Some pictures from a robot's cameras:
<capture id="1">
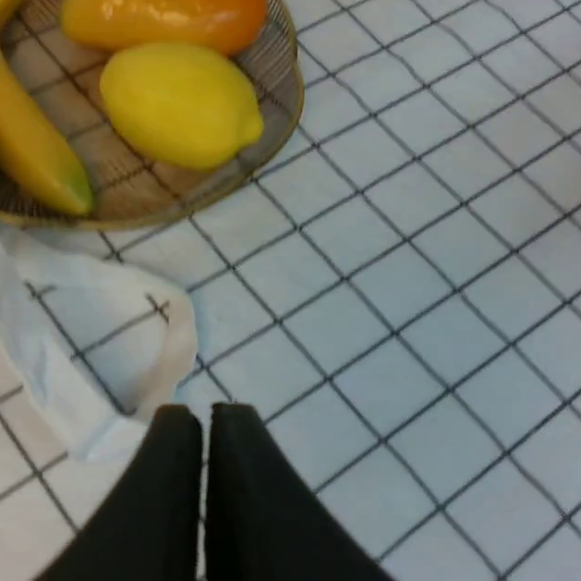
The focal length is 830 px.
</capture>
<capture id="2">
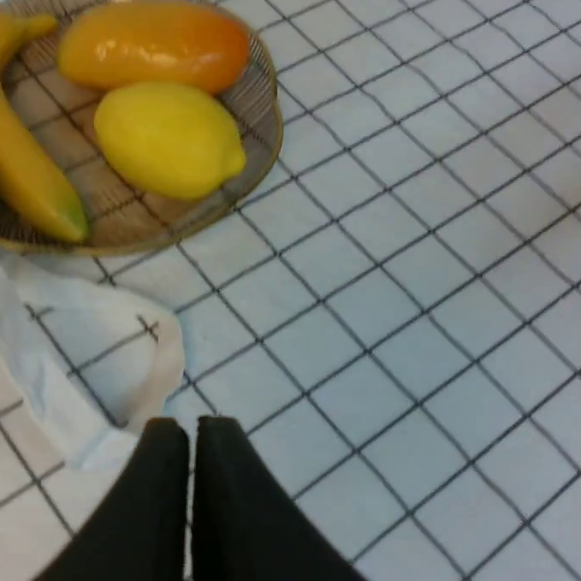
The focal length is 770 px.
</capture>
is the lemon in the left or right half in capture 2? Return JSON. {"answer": "left"}
